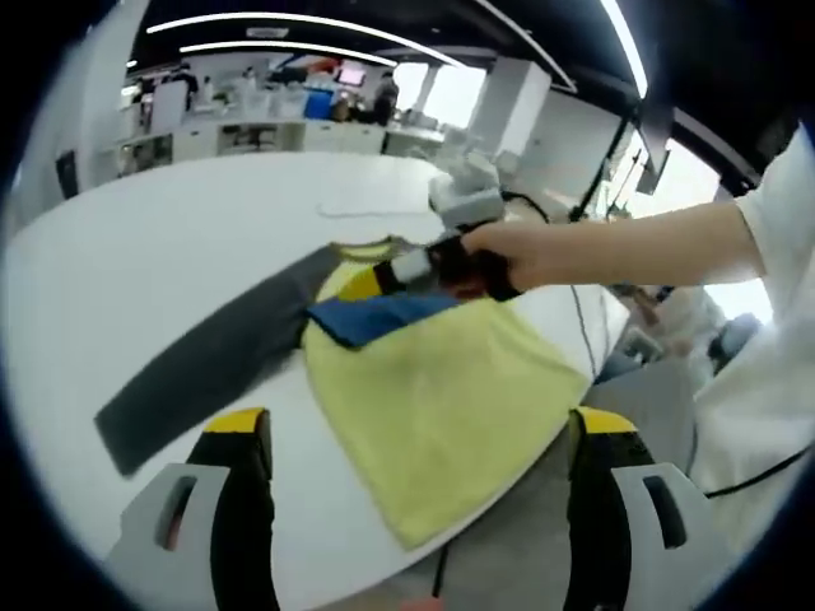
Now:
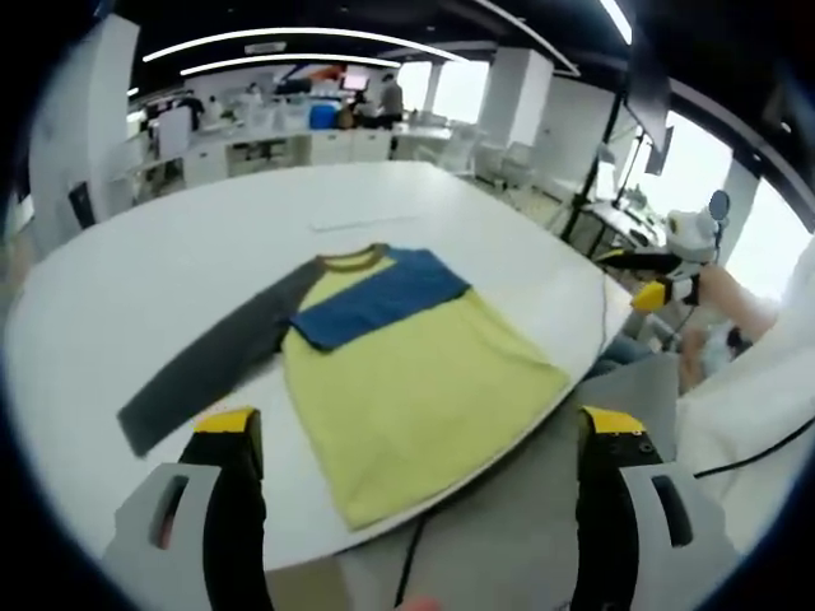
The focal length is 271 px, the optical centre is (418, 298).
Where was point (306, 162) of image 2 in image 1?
[299, 150]
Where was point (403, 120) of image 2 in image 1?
[395, 118]
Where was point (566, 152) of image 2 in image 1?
[554, 164]
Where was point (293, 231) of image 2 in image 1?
[300, 215]
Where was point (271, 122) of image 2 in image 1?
[268, 107]
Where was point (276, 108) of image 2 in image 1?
[273, 94]
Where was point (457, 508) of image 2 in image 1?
[503, 509]
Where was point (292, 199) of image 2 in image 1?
[295, 182]
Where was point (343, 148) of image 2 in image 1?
[336, 139]
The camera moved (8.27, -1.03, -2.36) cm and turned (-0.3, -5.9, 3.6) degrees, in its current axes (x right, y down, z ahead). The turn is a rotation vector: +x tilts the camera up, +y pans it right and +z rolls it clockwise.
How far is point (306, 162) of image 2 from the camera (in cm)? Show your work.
Same point in image 1: (299, 150)
Lens distortion: too large to triangulate
Estimated depth ≈ 219.2 cm
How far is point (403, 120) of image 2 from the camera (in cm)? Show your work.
Same point in image 1: (395, 118)
Lens distortion: too large to triangulate
Estimated depth ≈ 338.5 cm
